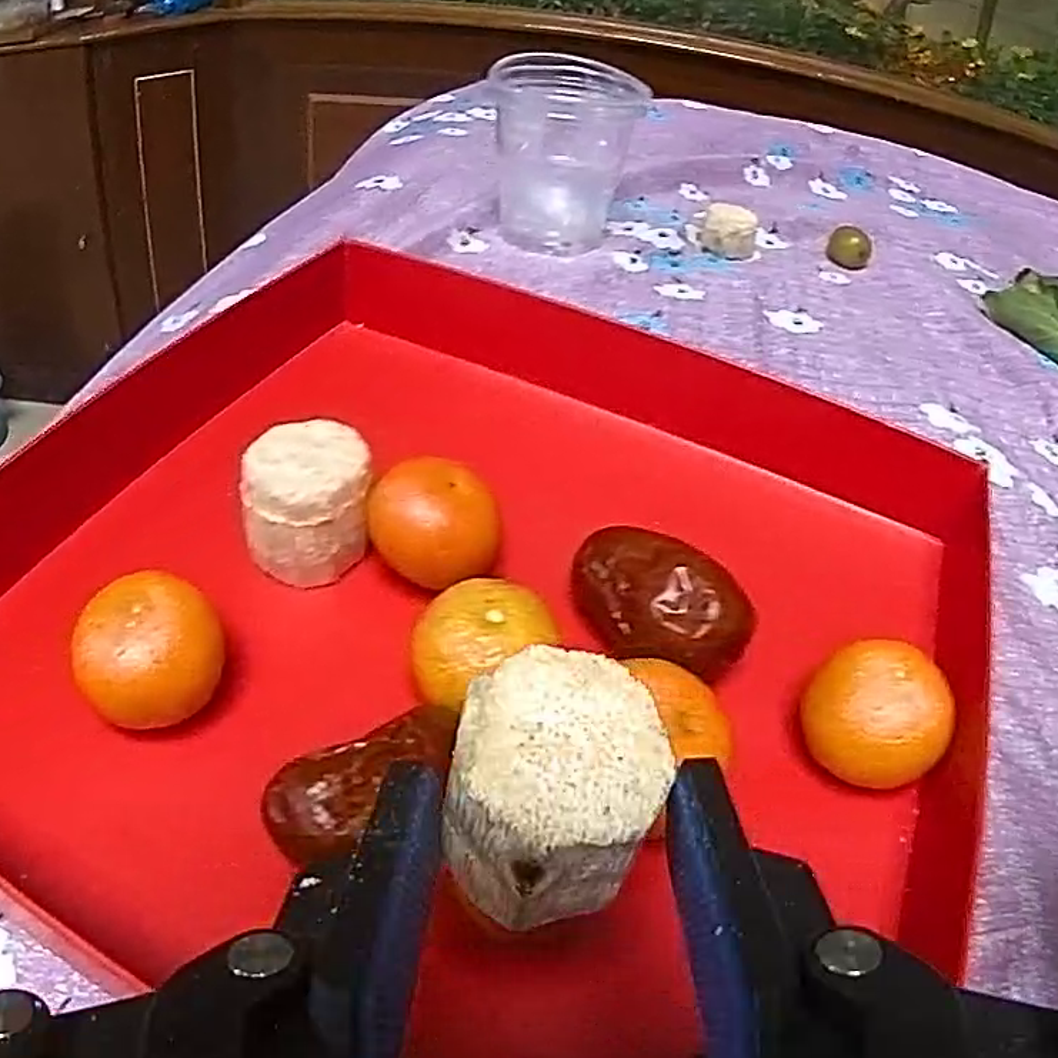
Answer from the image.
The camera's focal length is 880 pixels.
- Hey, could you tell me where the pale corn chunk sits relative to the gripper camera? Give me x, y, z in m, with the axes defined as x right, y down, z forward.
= -0.057, -0.012, 0.197
